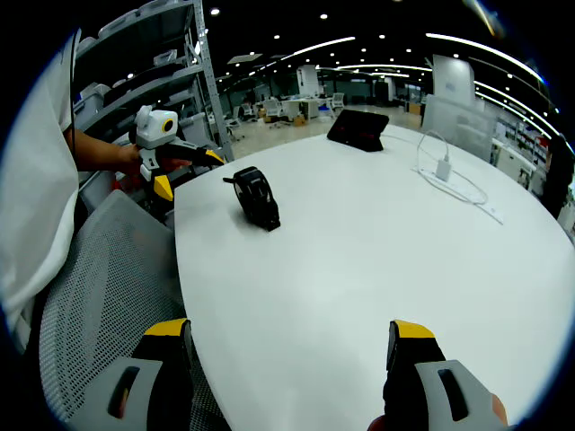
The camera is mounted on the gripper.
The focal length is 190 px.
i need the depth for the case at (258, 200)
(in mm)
286 millimetres
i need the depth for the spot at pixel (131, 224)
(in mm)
241 millimetres
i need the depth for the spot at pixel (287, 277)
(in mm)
232 millimetres
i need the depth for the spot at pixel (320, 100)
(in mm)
3748 millimetres
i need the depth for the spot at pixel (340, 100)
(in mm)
4018 millimetres
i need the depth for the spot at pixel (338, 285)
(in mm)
214 millimetres
